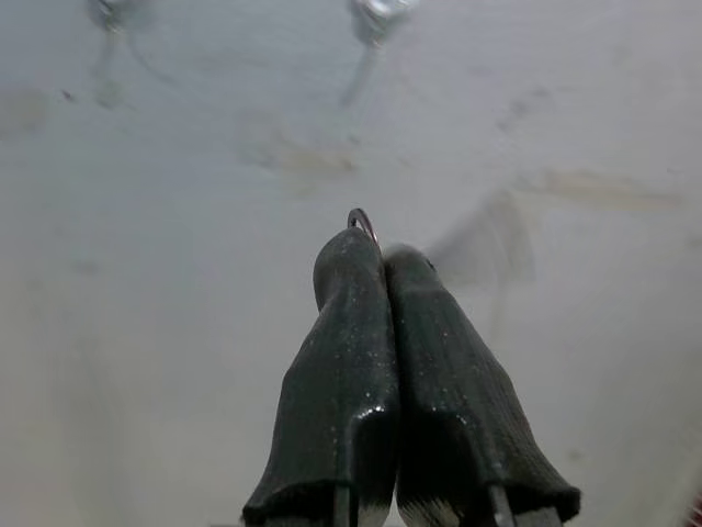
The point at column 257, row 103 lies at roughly seventeen inches from the camera.
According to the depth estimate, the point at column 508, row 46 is sixteen inches from the camera.
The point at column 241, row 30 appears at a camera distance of sixteen inches.
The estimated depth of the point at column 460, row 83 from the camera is sixteen inches.
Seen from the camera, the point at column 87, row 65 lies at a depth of seventeen inches.
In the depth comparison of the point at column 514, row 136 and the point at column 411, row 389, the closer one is the point at column 411, row 389.
